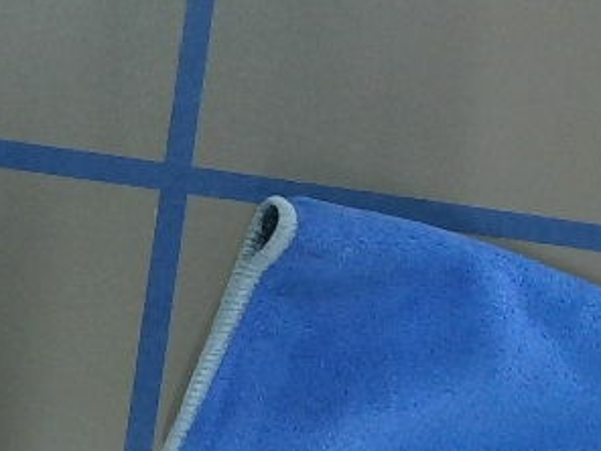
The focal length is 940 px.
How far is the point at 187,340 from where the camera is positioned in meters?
0.334

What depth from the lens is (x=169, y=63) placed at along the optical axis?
1.129ft

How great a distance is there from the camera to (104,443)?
0.324 m

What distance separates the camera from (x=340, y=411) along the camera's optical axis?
0.340m

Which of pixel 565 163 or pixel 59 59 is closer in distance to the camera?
pixel 59 59

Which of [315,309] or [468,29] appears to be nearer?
[315,309]

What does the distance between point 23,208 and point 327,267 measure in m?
0.110

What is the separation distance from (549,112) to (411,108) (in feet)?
0.172

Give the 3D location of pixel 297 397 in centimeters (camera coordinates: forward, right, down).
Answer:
(33.8, -0.1, 6.2)

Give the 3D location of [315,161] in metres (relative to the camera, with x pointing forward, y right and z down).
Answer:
(0.351, 0.005, -0.023)

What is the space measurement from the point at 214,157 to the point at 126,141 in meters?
0.032

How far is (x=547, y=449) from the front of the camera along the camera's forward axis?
1.160 feet

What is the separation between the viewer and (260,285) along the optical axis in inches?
13.16

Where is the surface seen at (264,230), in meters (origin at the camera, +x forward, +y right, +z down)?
(0.339, -0.013, 0.002)

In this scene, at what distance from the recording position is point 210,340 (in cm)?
33.5

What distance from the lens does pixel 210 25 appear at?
0.348m

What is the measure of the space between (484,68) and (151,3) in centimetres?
12.6

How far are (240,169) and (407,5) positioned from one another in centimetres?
8.8

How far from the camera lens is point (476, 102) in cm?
36.4

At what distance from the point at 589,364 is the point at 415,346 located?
67 mm
